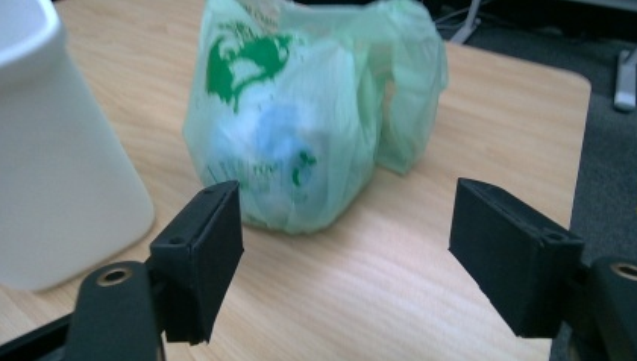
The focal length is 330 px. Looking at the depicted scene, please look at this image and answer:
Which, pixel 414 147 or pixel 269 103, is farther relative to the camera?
pixel 414 147

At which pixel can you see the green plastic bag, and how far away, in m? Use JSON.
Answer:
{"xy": [302, 119], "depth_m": 0.211}

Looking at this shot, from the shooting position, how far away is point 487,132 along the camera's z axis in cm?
33.4

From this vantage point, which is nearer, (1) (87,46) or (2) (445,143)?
(2) (445,143)

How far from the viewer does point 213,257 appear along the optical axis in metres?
0.07

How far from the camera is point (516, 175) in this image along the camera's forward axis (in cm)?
29.7

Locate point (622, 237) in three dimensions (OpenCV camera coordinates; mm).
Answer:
(929, 174, 999)

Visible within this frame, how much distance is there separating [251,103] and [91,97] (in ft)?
0.30

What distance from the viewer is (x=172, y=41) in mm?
468

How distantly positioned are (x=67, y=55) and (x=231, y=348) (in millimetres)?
189

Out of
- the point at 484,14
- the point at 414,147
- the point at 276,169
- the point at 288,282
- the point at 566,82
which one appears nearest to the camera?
the point at 276,169

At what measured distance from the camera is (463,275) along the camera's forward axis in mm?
237

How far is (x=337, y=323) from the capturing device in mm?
218

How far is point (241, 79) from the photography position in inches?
8.76

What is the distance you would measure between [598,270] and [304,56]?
20.9cm

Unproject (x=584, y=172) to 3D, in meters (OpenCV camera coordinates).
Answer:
(0.950, -0.030, 1.165)

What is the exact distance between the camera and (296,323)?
21.9cm

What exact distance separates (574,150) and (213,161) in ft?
1.09
